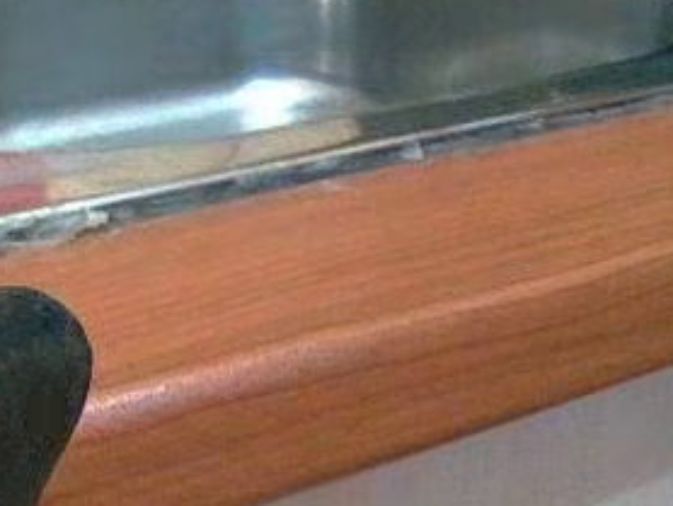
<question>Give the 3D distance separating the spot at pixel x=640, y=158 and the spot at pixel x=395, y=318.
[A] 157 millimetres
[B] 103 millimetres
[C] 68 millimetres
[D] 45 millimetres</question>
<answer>[B]</answer>
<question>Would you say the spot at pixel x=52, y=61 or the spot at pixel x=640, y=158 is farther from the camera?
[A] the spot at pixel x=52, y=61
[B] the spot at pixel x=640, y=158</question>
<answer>[A]</answer>
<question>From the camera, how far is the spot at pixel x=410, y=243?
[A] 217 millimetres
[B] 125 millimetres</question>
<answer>[A]</answer>
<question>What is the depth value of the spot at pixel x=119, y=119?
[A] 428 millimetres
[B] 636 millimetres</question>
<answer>[B]</answer>
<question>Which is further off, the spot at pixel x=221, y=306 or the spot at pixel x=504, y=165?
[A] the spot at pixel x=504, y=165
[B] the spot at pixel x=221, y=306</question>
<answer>[A]</answer>
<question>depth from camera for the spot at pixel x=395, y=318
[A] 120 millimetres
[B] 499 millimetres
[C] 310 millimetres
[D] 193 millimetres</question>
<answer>[D]</answer>
